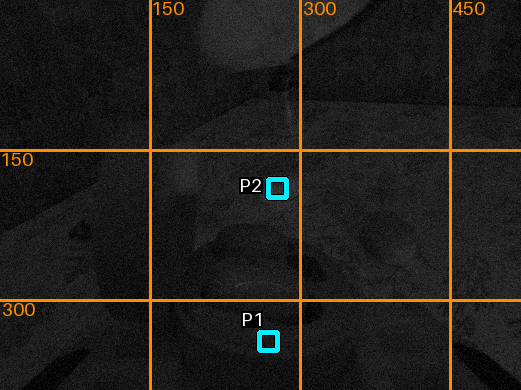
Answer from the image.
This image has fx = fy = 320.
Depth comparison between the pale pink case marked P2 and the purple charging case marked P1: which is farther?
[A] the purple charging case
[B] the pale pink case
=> [B]
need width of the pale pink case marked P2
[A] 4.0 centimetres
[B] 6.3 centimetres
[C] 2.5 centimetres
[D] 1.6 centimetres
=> [A]
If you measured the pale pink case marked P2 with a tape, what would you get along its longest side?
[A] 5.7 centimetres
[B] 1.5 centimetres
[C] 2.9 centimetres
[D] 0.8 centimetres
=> [A]
